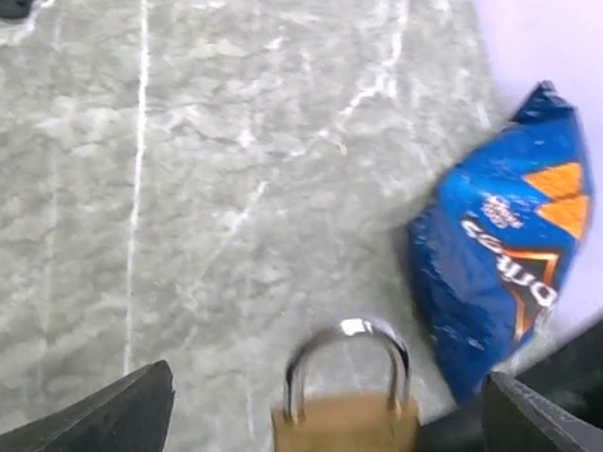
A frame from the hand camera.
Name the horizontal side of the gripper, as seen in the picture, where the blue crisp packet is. right
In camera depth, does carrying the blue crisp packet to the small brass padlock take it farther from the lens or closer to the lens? closer
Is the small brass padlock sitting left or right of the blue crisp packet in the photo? left
